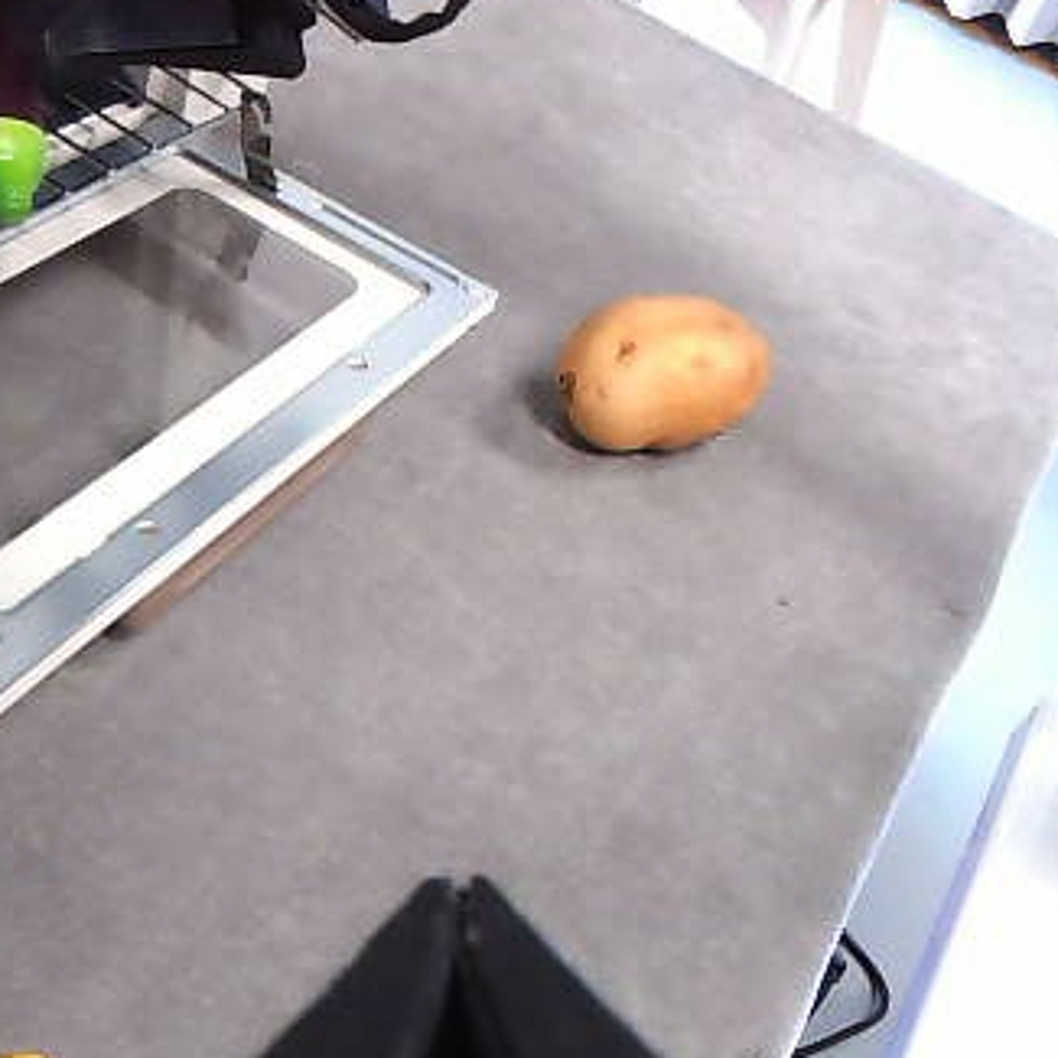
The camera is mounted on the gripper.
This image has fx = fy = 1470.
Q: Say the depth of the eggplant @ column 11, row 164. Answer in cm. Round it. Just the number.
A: 51
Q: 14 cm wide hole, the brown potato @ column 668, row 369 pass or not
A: yep
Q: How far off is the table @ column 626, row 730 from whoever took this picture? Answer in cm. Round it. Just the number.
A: 52
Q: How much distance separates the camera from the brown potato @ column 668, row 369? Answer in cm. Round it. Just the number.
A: 58
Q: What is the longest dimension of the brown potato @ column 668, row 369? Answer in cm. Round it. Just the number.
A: 9
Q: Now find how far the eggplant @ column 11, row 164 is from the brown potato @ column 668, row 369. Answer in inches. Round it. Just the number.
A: 10
